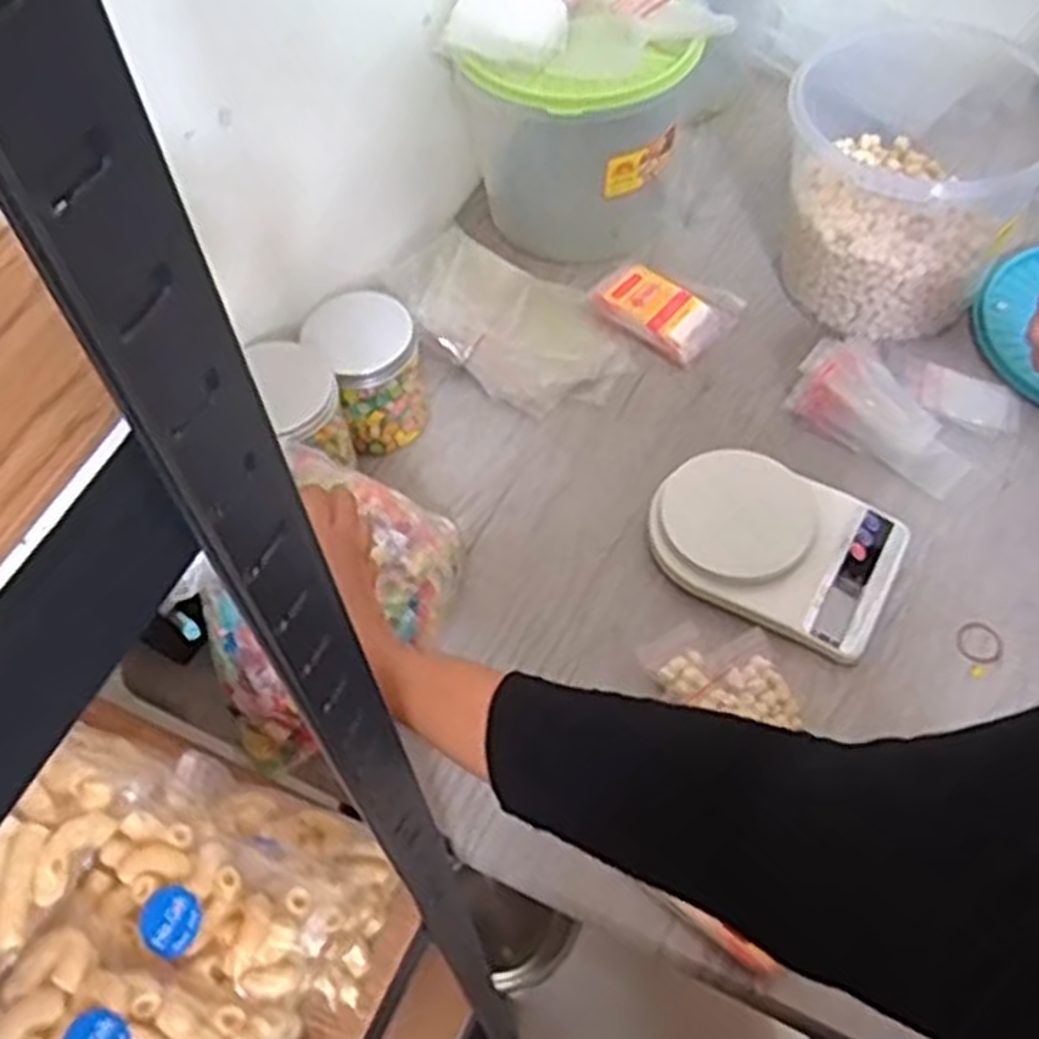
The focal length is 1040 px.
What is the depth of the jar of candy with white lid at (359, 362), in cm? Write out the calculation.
Opposite edges: (339, 293), (414, 442)
Real span ≈ 13.6 cm
Apparent span = √((414 - 339)² + (442 - 293)²) = 167 px
Distance = focal length · real span / apparent span = 1040 · 13.6 / 167 = 84.7 cm
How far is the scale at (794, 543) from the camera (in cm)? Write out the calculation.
Opposite edges: (655, 491), (888, 598)
Real span ≈ 19.6 cm
Apparent span = √((888 - 655)² + (598 - 491)²) = 256 px
Distance = focal length · real span / apparent span = 1040 · 19.6 / 256 = 79.6 cm
